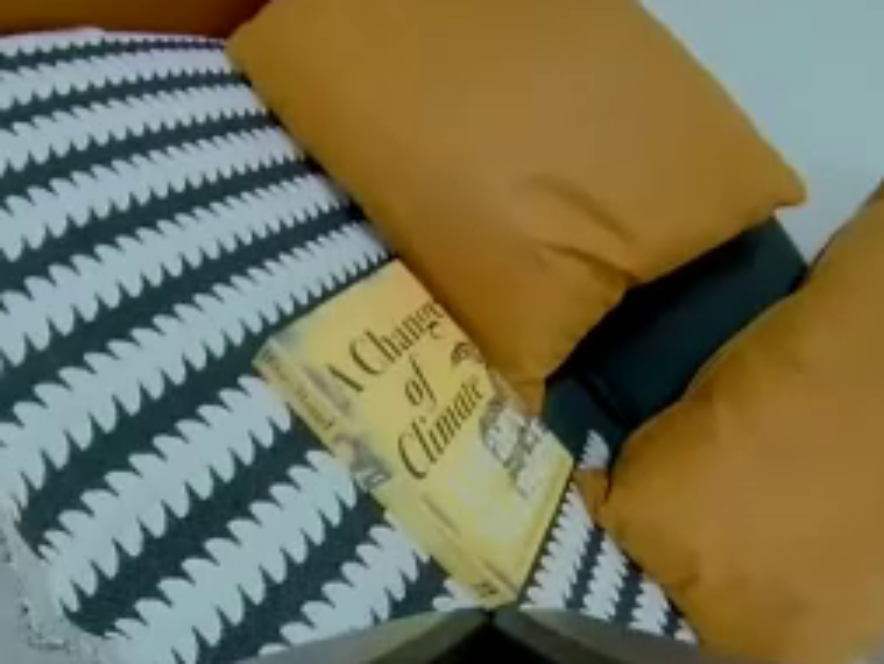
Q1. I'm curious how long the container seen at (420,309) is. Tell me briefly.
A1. I can't see the container here.

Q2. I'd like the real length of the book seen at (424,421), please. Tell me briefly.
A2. I'd guess 0.235 m.

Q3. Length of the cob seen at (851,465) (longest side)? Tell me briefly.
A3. No cob in view, so I can't say.

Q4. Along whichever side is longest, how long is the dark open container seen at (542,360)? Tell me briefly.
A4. I don't see a dark open container.

